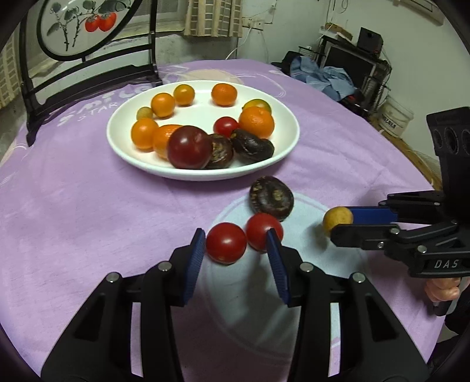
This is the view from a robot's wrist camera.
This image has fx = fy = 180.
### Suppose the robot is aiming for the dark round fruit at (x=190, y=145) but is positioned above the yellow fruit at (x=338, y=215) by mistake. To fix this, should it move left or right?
left

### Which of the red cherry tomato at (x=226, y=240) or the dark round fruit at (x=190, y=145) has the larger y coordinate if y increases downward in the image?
the red cherry tomato

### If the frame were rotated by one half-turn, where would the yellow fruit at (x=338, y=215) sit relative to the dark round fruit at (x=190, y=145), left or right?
left

